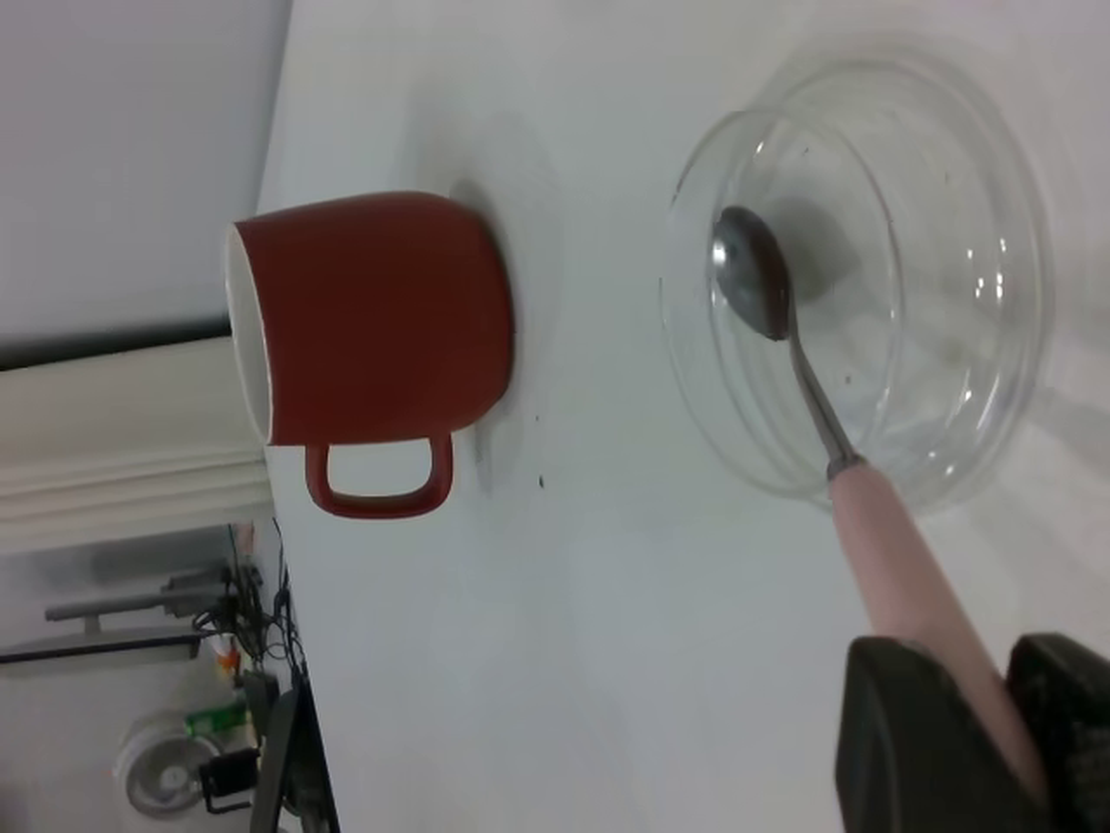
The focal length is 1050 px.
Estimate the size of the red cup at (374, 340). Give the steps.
Actual size ~ 12.5 cm
Opposite edges: (355, 196), (399, 516)
Size in the image = sqrt((399 - 355)**2 + (516 - 196)**2) = 323 px
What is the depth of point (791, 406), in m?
0.23
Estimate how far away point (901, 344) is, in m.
0.20
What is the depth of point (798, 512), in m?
0.24
